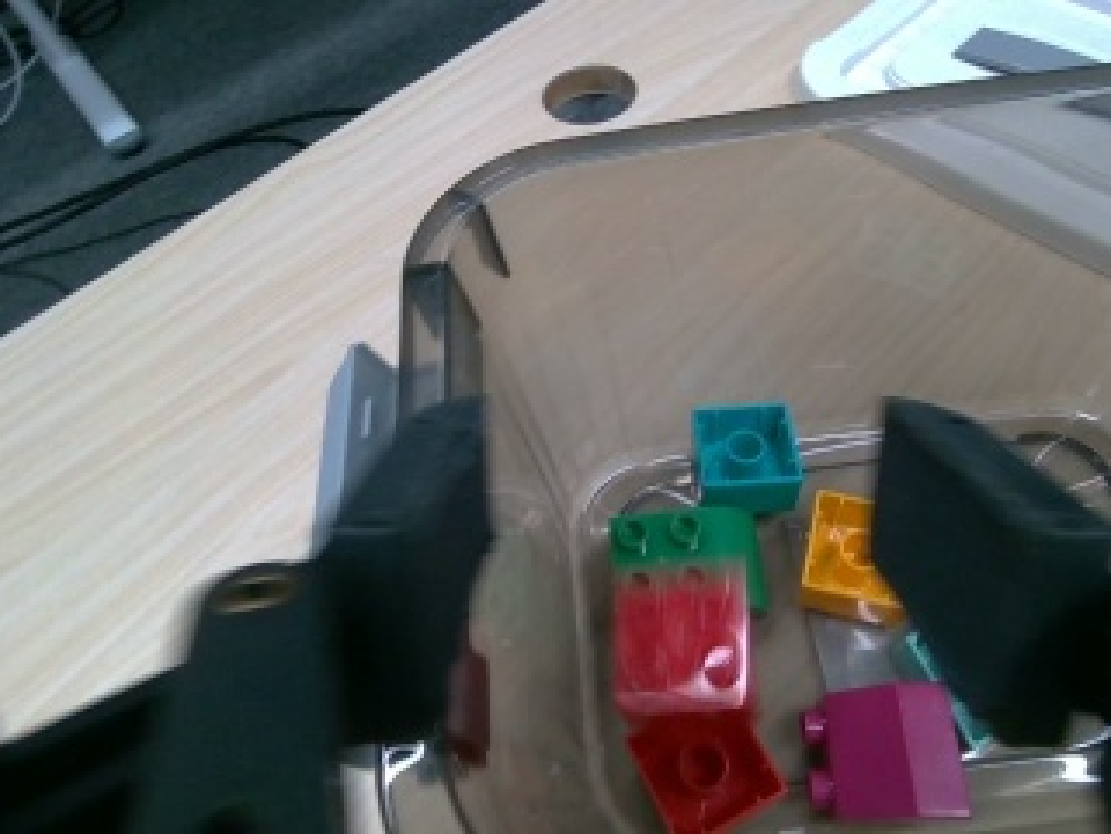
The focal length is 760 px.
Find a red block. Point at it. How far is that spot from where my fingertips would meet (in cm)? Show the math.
Where the fingertips would meet: at (682, 467), depth ≈ 11.4 cm
Red block: at (713, 780), depth ≈ 19.9 cm
Forward = object depth − fingertip depth = 19.9 − 11.4 = 8.5 cm
Right of the fingertips ≈ 1.6 cm
Down from the fingertips ≈ 8.8 cm
Total distance = √(forward² + right² + down²) = √(8.5² + 1.6² + 8.8²) = 12.3 cm
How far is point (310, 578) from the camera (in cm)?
6.9
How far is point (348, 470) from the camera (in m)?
0.157
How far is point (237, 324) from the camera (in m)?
0.330
